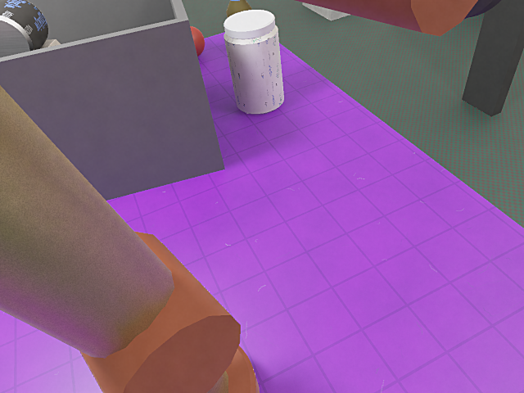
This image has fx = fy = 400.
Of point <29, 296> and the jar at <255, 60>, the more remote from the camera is the jar at <255, 60>.
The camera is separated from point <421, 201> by 50.1 cm.
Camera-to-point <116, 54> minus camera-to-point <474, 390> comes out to 10.1 cm.
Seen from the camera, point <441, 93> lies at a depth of 191.2 cm.
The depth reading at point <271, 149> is 61.3 cm.
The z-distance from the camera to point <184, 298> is 22.4 cm.
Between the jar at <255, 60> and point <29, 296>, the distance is 52.5 cm.
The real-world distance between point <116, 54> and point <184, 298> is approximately 33.1 cm.
